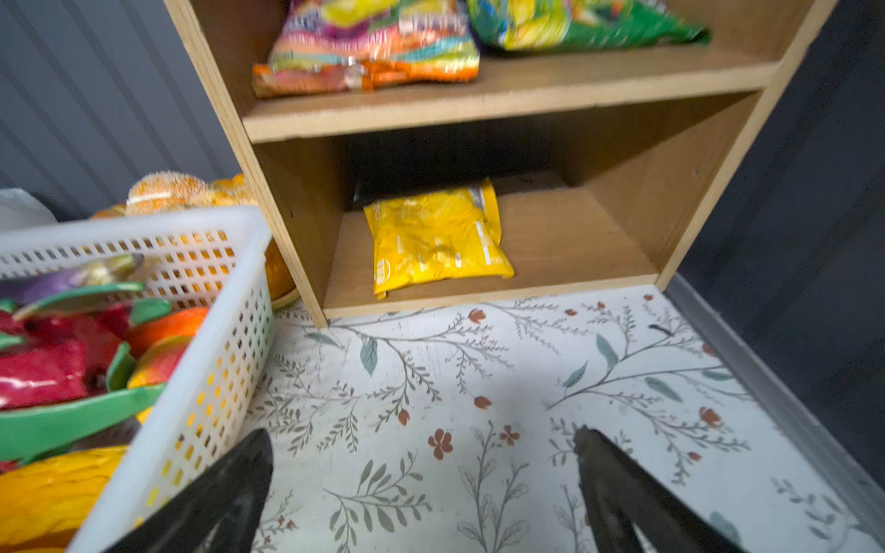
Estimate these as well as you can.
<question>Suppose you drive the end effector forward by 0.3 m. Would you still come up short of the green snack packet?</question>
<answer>Nope</answer>
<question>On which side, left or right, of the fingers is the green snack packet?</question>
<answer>Right</answer>
